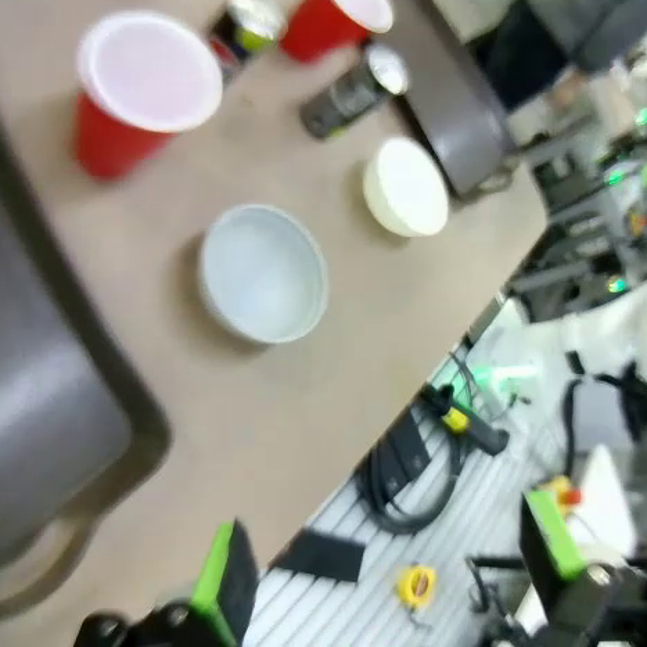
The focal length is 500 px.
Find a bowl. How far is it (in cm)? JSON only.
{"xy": [262, 265], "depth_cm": 40.6}
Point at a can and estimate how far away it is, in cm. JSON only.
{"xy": [376, 79], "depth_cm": 38.9}
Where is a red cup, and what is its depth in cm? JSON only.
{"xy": [340, 13], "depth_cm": 38.9}
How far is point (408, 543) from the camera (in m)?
0.68
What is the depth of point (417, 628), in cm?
66.6
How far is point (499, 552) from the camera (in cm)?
82.8
